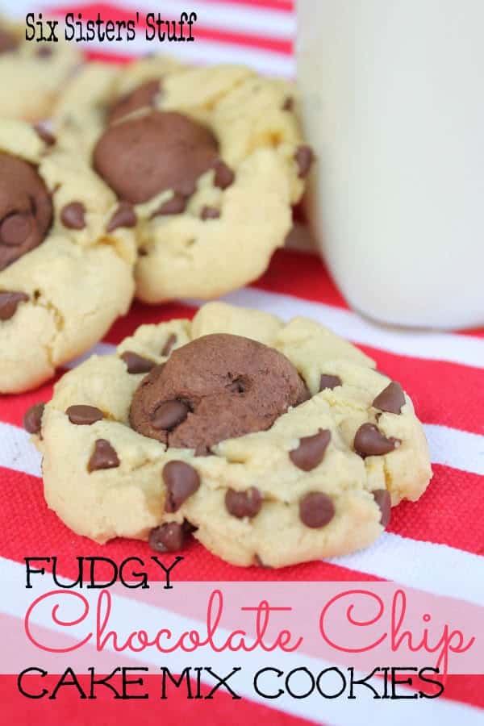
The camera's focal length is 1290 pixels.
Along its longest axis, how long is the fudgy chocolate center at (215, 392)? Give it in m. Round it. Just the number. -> 0.03
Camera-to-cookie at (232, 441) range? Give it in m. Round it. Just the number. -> 0.23
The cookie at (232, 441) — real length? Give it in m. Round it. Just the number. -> 0.07
